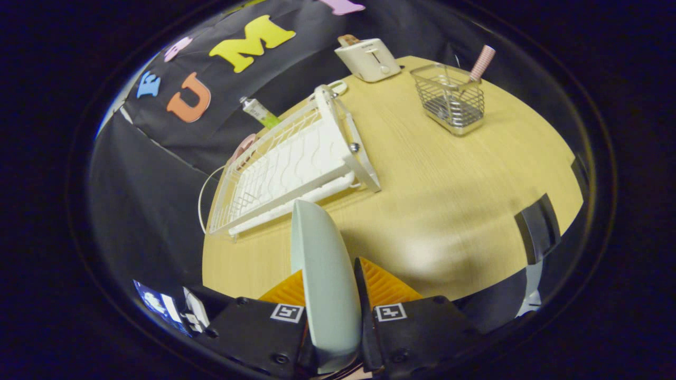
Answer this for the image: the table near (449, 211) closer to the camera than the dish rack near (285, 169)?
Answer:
Yes
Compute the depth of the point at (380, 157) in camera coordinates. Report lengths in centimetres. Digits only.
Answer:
24.5
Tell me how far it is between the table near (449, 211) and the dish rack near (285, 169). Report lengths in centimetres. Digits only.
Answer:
31.9
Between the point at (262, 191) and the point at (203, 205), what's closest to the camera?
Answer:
point at (262, 191)
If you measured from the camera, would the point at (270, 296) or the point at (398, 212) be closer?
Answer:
point at (270, 296)
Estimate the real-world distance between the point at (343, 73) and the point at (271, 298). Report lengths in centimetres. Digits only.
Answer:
84.8
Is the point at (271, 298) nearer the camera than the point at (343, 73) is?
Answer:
Yes
